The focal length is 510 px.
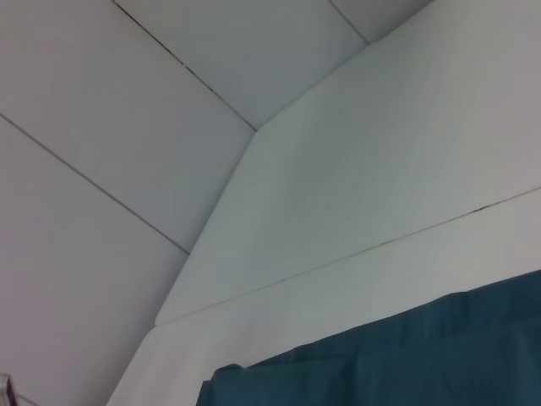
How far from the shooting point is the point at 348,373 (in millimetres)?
455

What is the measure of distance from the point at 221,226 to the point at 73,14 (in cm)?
56.8

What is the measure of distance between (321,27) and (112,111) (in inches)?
19.12

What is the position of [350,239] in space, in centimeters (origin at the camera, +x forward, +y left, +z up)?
(62.1, -9.1, -4.2)

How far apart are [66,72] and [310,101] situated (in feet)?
1.719

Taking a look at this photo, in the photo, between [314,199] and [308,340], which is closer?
[308,340]

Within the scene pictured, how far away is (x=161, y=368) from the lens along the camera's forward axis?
2.714ft

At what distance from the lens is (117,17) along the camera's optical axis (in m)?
1.185

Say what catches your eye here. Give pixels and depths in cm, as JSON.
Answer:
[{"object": "table", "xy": [379, 169], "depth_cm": 67.9}]

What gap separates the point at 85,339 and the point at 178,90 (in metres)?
0.604

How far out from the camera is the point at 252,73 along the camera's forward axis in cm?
120.1

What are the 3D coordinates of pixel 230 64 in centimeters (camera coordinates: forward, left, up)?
(120.2, 10.6, 32.8)

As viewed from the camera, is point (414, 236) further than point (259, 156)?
No

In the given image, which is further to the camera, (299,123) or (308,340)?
(299,123)

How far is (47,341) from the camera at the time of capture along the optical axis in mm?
950

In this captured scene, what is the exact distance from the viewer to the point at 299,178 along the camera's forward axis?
88.7 centimetres

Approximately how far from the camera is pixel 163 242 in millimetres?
1126

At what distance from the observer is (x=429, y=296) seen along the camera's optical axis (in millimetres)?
451
